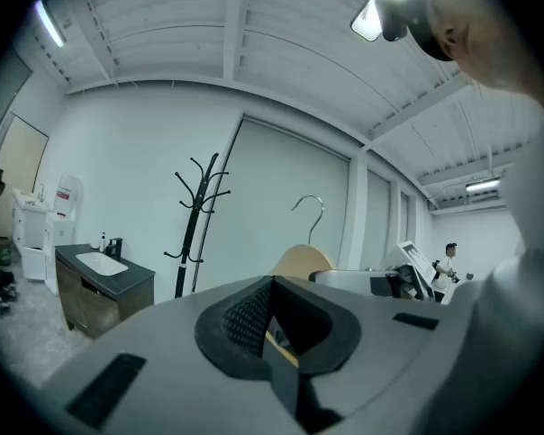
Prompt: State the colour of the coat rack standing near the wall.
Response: The coat rack is black.

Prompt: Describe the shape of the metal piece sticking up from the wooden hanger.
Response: A curved hook

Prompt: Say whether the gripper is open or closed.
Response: The gripper looks closed around part of the wooden hanger.

Prompt: How far is the spot at pixel 202,144 from me, looking through this camera?
Response: 3.6 ft.

Prompt: How far would I have to move to get from the coat rack @ 191,229 to the spot at pixel 237,158 in a straight line?
Response: 3.0 ft.

Prompt: Quick one: depth of the spot at pixel 237,158?
Response: 4.4 ft.

